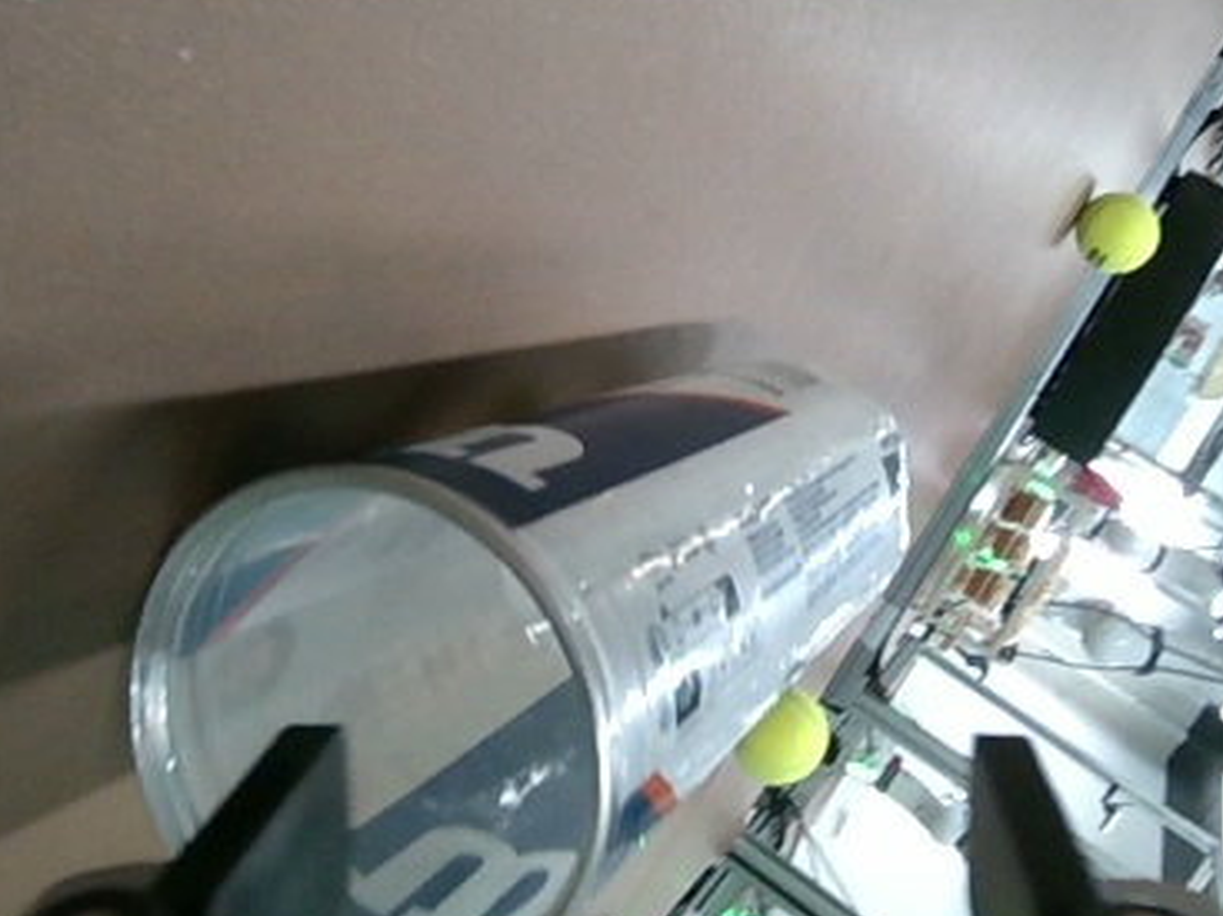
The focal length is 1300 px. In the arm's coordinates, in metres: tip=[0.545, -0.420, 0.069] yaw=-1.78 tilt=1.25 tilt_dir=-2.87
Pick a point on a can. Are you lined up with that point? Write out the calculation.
Can: at (548, 714)
Spot straight below the gripper: (270, 536)
Error right in the picture ≈ 0.005 m
Error up in the picture ≈ -0.019 m
Picture right, in the arm's axes = (cos(yaw), sin(yaw)) = (cos(-1.78), sin(-1.78)) = (-0.208, -0.978)
Picture up, in the arm's axes = (-sin(yaw), cos(yaw)) = (0.978, -0.208)
Move = error right × picture right + error up × picture up = 0.005 × (-0.208, -0.978) + (-0.019) × (0.978, -0.208) = (-0.020, -0.001) m
New position = tip + move = (0.545, -0.420) + (-0.020, -0.001) = (0.525, -0.421) m
Distance to move = √((-0.020)² + (-0.001)²) = 0.02002 m
Lined up (within 0.02 m)? 0.02002 ≥ 0.02, so no
